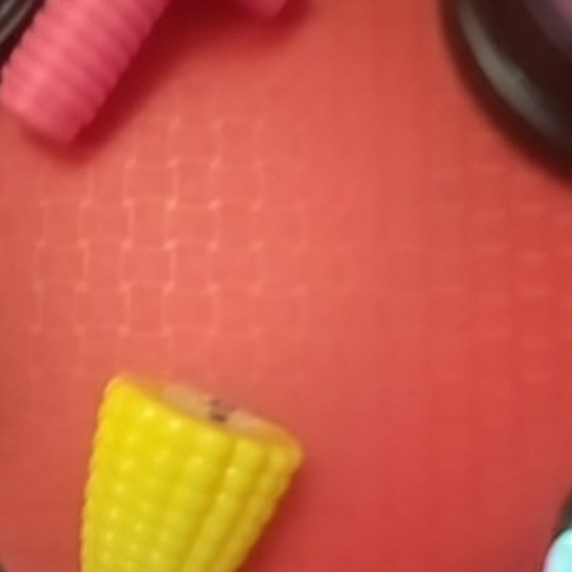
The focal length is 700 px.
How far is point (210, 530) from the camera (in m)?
0.104
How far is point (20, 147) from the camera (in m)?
0.136
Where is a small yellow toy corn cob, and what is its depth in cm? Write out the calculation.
Location: (191, 473)
Opposite edges: (88, 492), (244, 556)
Size in the image = √((244 − 88)² + (556 − 492)²) = 169 px
Real size ≈ 2.6 cm
Distance = focal length × real size ÷ size in the image = 700 × 2.6 ÷ 169 = 10.8 cm
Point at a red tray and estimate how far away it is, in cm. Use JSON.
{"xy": [295, 227], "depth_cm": 13.5}
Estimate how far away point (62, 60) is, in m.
0.122
